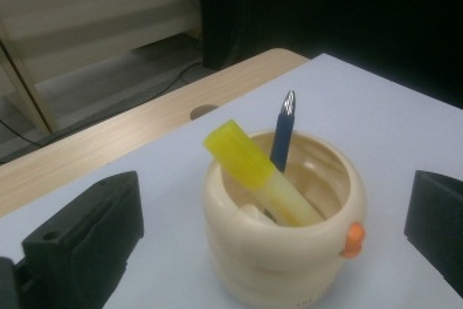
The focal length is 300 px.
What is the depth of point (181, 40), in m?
2.078
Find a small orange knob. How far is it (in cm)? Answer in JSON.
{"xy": [355, 235], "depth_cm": 15.9}
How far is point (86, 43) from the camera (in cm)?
129.6
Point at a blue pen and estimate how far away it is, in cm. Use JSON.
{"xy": [281, 144], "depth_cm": 19.9}
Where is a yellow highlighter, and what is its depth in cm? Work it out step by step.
Pixel: (240, 157)
Endpoints: (250, 192), (275, 168)
Size in the image = √((275 − 250)² + (192 − 168)²) = 35 px
Physical size ≈ 2.1 cm
Distance from the camera = focal length × physical size / size in the image = 300 × 2.1 / 35 = 18.0 cm
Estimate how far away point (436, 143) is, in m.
0.356
